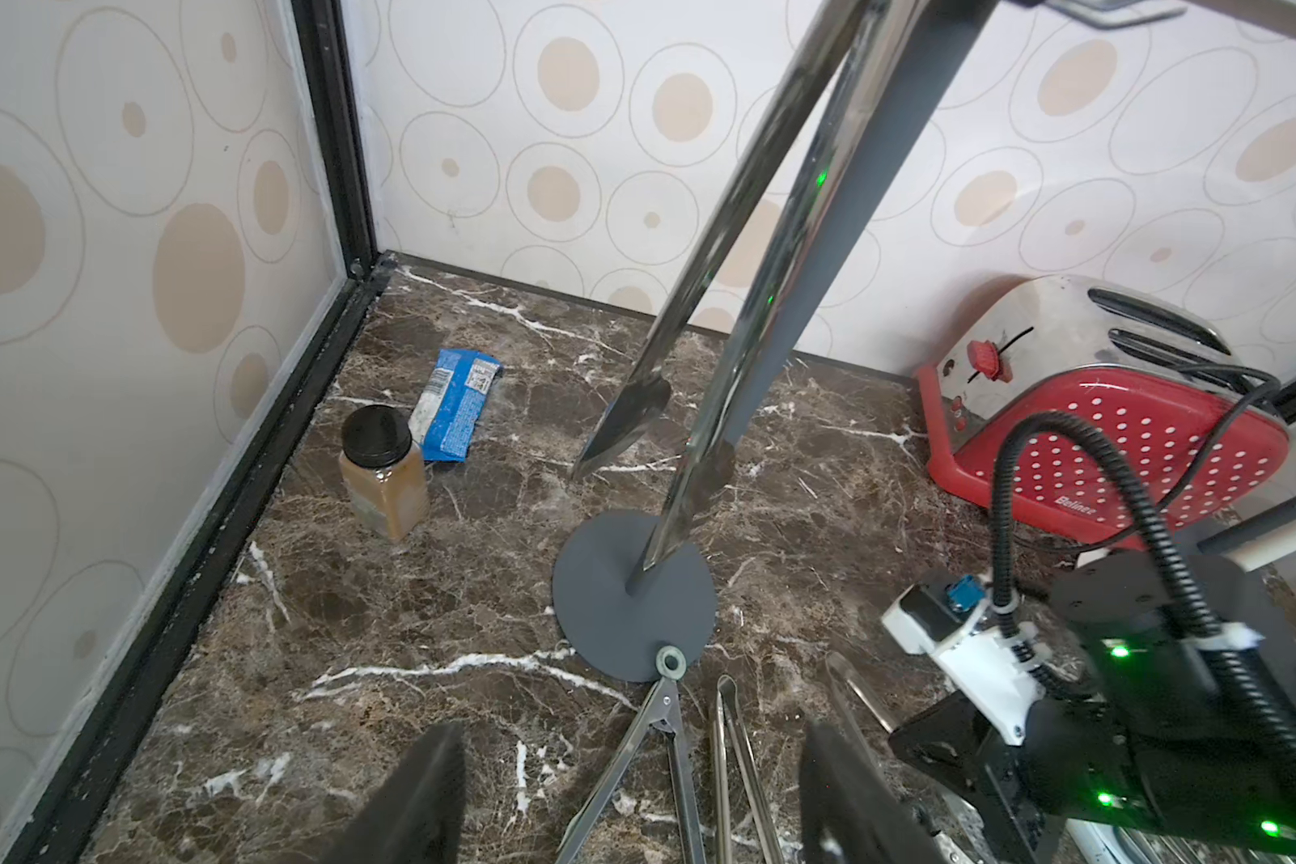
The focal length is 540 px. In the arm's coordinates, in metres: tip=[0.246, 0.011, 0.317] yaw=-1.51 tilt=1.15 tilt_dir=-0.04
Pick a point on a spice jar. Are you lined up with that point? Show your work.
Spice jar: at (381, 456)
Where the gripper would land if it went straight down: (520, 860)
Gap right in the image ~ -0.120 m
Gap up in the image ~ 0.197 m
Image right, in the arm's axes = (cos(yaw), sin(yaw)) = (cos(-1.51), sin(-1.51)) = (0.061, -0.998)
Image up, in the arm's axes = (-sin(yaw), cos(yaw)) = (0.998, 0.061)
Move = gap right * image right + gap up * image up = -0.120 * (0.061, -0.998) + 0.197 * (0.998, 0.061) = (0.189, 0.132) m
Goal = tip + move = (0.246, 0.011) + (0.189, 0.132) = (0.435, 0.143) m
Length of the move = sqrt(0.189**2 + 0.132**2) = 0.231 m
Lined up (within 0.02 m)? 0.231 >= 0.02, so no
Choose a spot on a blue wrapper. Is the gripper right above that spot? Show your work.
Blue wrapper: at (446, 412)
Where the gripper would land if it went straight down: (520, 860)
Gap right in the image ~ -0.105 m
Gap up in the image ~ 0.311 m
Image right, in the arm's axes = (cos(yaw), sin(yaw)) = (cos(-1.51), sin(-1.51)) = (0.061, -0.998)
Image up, in the arm's axes = (-sin(yaw), cos(yaw)) = (0.998, 0.061)
Move = gap right * image right + gap up * image up = -0.105 * (0.061, -0.998) + 0.311 * (0.998, 0.061) = (0.304, 0.124) m
Goal = tip + move = (0.246, 0.011) + (0.304, 0.124) = (0.550, 0.135) m
Length of the move = sqrt(0.304**2 + 0.124**2) = 0.328 m
Lined up (within 0.02 m)? 0.328 >= 0.02, so no
